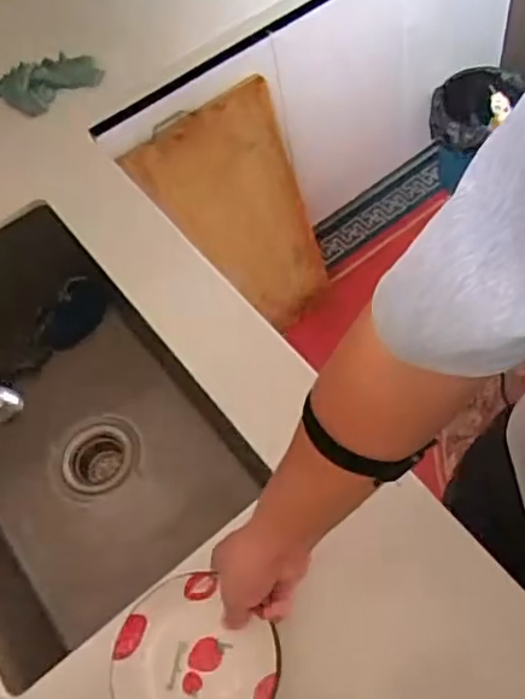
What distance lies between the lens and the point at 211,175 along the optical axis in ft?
4.671

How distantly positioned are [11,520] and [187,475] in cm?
25.6

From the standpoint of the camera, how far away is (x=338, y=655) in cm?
86.1

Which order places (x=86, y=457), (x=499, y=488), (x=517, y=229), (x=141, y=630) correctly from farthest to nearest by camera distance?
(x=86, y=457) → (x=499, y=488) → (x=141, y=630) → (x=517, y=229)

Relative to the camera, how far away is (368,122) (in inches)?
74.40

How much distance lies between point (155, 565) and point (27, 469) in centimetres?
30.9

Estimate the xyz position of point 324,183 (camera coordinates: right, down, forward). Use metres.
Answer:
(0.185, -0.492, 1.963)

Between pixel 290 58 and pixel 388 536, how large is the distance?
3.489ft

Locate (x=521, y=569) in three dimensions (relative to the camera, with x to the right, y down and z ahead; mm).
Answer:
(281, 238, 708)

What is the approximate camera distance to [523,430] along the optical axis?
0.650m

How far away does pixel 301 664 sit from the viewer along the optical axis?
33.80 inches

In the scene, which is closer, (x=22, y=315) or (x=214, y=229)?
(x=22, y=315)

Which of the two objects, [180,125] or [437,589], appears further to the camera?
[180,125]

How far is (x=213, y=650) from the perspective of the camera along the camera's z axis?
662 mm

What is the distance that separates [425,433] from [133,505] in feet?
2.181

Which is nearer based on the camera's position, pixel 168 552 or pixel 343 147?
pixel 168 552

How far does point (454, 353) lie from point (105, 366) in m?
0.888

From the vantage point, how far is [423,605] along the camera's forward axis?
871 millimetres

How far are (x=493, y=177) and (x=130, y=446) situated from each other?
86.4 cm

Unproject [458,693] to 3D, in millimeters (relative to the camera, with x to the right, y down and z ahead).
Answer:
(245, 429, 828)

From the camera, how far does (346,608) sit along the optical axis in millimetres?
878

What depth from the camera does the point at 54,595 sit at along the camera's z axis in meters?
0.972

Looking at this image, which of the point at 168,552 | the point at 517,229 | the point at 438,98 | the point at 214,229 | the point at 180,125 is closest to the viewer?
the point at 517,229
